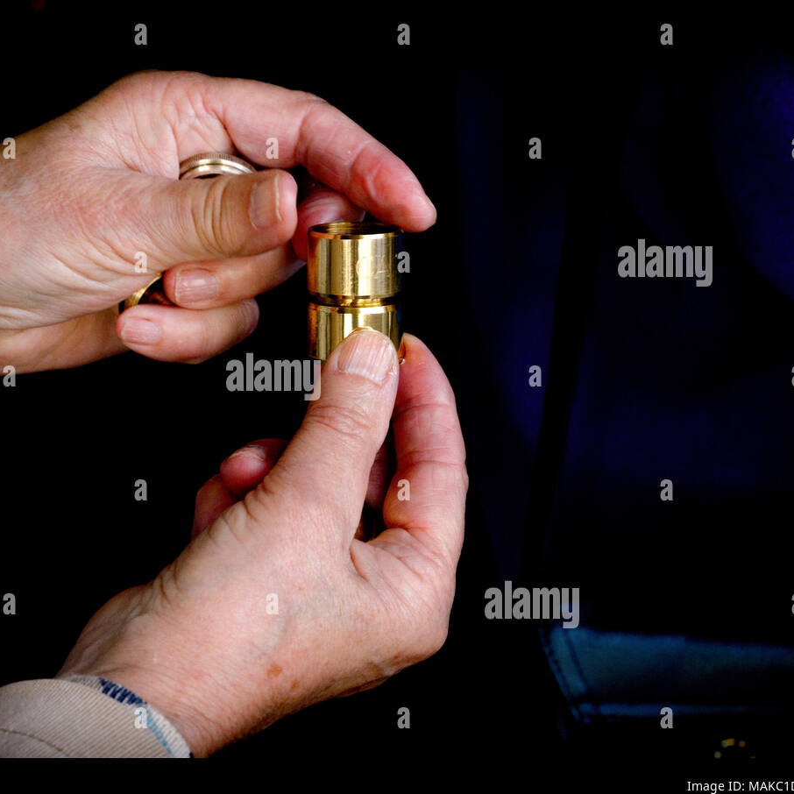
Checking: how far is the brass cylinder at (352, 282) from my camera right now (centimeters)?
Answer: Estimated at 39.2 cm.
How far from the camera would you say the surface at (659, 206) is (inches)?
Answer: Close to 16.1 in.
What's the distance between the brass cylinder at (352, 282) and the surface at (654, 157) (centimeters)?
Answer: Somewhere around 11.1 cm.
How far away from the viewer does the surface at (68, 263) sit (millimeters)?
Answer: 429 mm from the camera.
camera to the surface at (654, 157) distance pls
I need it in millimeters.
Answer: The camera is 404 mm from the surface at (654, 157).
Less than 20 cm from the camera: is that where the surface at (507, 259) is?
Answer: no
